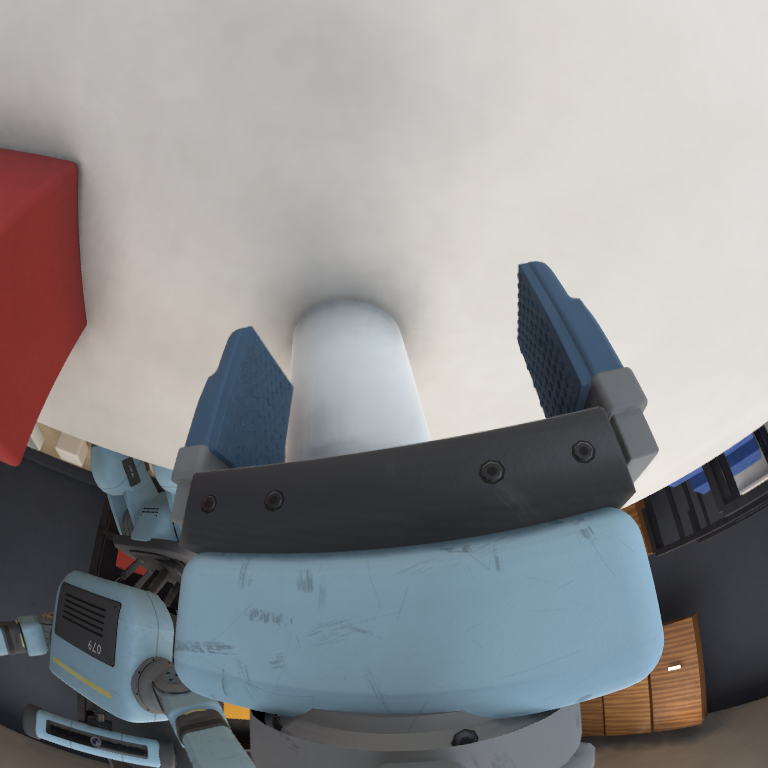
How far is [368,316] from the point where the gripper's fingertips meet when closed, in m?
0.08

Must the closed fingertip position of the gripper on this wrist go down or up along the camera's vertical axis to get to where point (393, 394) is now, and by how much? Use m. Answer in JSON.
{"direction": "down", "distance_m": 0.024}

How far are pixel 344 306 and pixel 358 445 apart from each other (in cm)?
10.0

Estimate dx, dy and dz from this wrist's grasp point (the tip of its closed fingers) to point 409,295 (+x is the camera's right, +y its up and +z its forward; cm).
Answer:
(1.3, 3.5, 8.3)

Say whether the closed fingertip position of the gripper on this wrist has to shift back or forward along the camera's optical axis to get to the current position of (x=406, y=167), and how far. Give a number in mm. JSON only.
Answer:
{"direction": "forward", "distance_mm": 20}

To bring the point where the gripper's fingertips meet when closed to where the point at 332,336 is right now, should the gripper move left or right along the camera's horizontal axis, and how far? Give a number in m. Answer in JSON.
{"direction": "left", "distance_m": 0.030}

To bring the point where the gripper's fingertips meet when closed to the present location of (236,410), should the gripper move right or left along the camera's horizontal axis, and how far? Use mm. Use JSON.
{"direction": "left", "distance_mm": 48}

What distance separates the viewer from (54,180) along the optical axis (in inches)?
4.09

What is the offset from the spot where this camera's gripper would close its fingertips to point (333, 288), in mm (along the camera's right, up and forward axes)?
(-32, 38, 76)

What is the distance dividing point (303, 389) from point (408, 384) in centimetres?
5.3

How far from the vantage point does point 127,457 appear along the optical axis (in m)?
0.86

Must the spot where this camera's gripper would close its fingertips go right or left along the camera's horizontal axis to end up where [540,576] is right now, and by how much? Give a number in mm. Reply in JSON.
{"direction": "right", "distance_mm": 22}

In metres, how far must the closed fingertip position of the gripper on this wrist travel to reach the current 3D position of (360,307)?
0.09

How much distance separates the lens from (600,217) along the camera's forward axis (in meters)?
0.17

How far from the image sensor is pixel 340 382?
0.16 meters

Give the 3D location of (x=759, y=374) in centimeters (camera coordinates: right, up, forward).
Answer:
(50.6, 1.3, 29.1)

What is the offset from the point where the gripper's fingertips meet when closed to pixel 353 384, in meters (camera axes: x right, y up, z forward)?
(-0.016, -0.019, 0.032)

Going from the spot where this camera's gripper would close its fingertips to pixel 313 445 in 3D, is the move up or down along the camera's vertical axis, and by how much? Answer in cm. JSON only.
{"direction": "down", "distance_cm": 4.4}

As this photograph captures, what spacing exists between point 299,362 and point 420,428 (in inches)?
3.01

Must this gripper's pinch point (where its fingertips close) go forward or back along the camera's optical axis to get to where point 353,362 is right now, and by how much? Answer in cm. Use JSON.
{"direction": "forward", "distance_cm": 4.3}
